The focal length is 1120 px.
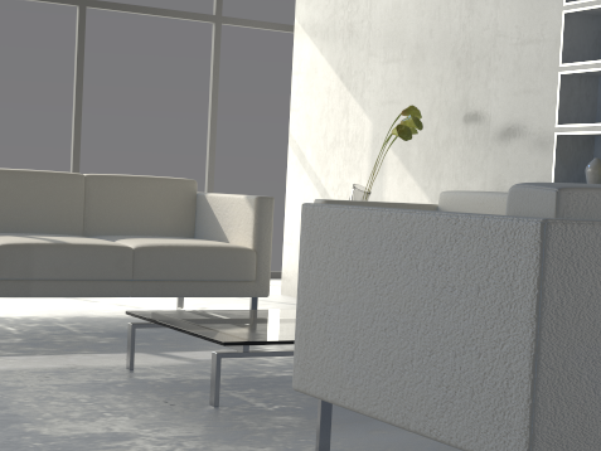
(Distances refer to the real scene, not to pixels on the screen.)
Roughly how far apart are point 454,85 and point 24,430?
3206 mm

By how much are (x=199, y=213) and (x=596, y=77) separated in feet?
6.16

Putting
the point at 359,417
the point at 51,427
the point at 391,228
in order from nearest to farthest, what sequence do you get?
the point at 391,228 → the point at 51,427 → the point at 359,417

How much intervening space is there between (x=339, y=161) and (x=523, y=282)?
4.25 metres

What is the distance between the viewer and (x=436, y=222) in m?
2.16

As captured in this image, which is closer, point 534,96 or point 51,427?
point 51,427

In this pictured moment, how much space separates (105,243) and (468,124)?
5.97ft

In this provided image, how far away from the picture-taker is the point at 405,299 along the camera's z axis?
2.24 m

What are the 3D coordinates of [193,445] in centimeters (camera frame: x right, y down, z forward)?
(-26, 53, 266)

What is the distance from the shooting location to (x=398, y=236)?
226 cm

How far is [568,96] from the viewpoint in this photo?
4775mm

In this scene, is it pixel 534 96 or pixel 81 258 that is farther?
pixel 534 96

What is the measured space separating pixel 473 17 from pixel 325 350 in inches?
122

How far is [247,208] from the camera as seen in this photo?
490 centimetres

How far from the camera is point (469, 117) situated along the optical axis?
5240 millimetres

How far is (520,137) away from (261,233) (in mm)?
1202

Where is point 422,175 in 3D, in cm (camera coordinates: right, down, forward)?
(59, -24, 553)

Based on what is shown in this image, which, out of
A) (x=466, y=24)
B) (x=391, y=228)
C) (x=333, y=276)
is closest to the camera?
(x=391, y=228)

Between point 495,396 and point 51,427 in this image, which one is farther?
point 51,427

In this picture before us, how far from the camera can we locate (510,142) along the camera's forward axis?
499 centimetres

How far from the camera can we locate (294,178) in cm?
658

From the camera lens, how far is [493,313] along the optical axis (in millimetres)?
2016

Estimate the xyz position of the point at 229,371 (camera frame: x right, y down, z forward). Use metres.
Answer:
(-0.24, 0.49, 3.78)
